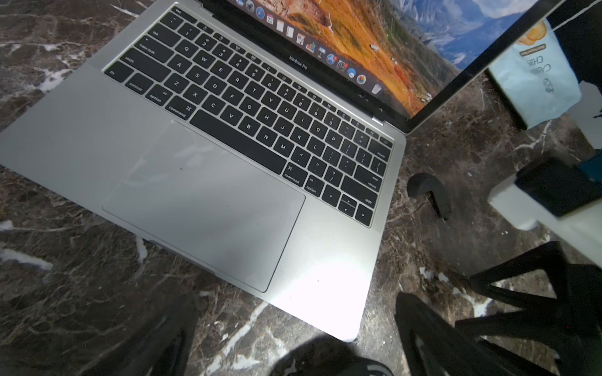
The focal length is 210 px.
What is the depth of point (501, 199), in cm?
14.1
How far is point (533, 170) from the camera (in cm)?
12.9
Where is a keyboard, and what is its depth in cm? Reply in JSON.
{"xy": [195, 73], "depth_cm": 20.5}
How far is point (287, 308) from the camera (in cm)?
17.0
